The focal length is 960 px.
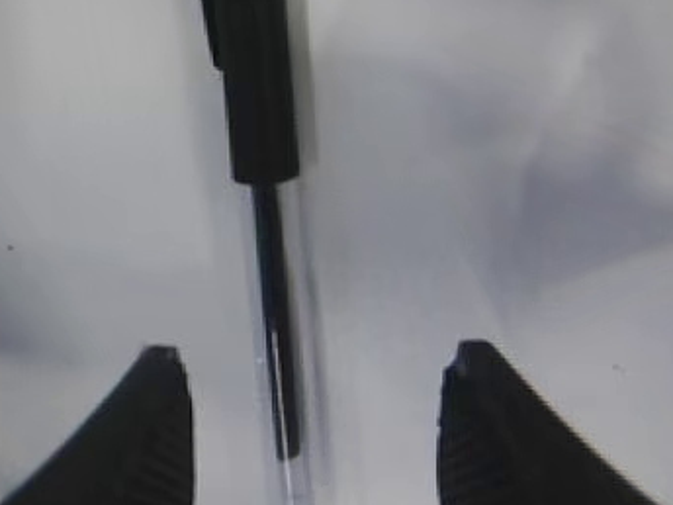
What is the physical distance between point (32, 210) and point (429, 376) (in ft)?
0.235

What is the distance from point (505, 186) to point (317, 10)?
38 mm

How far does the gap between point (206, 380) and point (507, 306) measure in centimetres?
5.2

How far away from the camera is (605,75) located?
0.131 meters

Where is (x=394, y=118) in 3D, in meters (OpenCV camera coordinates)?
(0.009, -0.020, 0.141)

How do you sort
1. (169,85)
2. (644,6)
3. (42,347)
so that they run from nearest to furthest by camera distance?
(644,6) < (169,85) < (42,347)

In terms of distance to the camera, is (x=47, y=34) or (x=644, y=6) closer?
(x=644, y=6)

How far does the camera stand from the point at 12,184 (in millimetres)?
161

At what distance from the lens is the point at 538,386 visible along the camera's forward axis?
14.8 cm

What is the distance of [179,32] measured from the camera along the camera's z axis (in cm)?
14.5

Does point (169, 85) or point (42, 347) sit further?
point (42, 347)

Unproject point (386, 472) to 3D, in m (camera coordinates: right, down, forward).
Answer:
(0.008, 0.035, 0.160)

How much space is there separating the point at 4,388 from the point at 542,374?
3.73 inches

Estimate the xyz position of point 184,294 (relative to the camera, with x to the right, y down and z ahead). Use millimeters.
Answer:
(-25, 7, 159)

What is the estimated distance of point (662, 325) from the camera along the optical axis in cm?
14.0

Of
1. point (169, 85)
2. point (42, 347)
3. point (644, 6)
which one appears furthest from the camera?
point (42, 347)

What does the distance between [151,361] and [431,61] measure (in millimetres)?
59

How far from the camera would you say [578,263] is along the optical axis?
14.0 cm

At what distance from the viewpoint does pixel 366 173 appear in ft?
0.474

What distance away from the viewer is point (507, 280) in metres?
0.144

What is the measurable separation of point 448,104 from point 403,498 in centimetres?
6.5

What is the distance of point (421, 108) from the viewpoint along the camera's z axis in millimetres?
139
